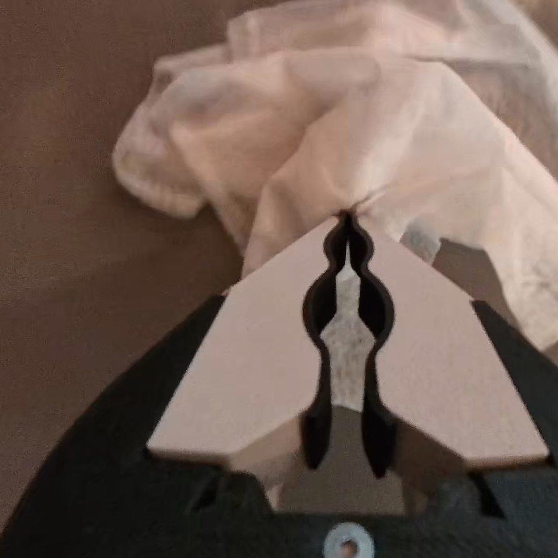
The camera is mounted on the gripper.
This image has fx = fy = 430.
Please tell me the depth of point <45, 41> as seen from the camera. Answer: Around 17.5 centimetres
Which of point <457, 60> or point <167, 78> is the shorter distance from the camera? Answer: Point <457, 60>
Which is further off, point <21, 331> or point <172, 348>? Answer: Point <21, 331>
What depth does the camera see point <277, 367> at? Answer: Around 8.0 centimetres
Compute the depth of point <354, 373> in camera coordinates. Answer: Around 14.9 centimetres
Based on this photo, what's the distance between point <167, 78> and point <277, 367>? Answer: Around 12.8 centimetres
